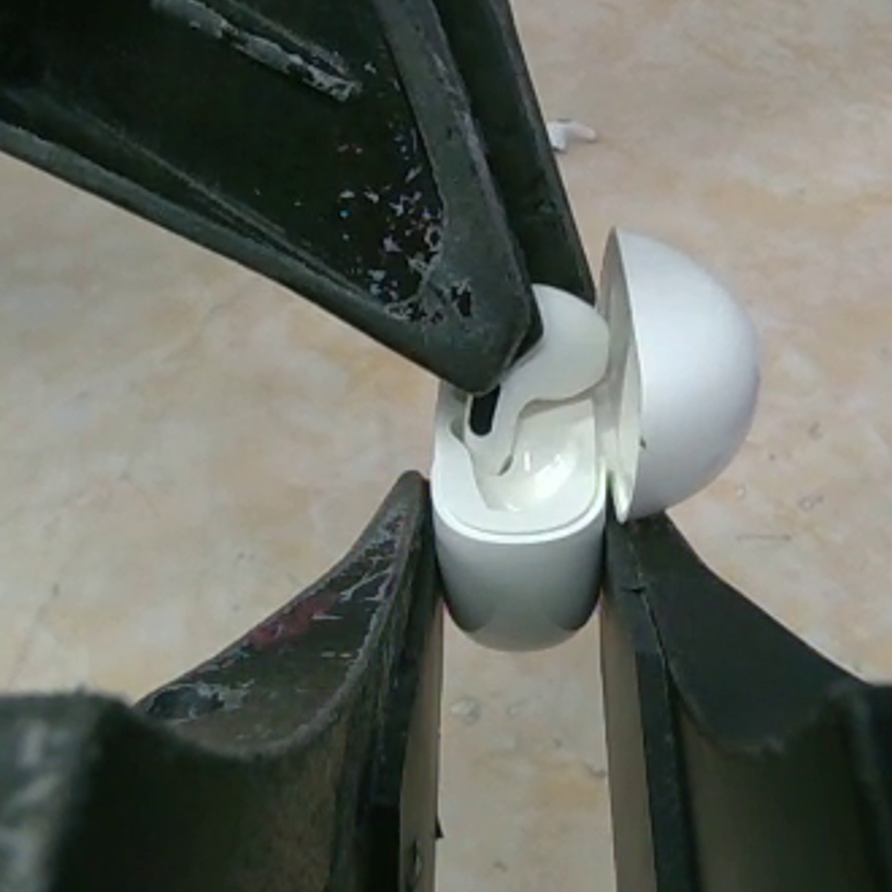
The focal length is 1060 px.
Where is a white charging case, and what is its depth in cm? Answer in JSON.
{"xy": [625, 412], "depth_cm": 11.9}
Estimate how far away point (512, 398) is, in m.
0.123
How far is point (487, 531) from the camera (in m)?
0.115
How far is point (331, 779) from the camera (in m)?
0.063
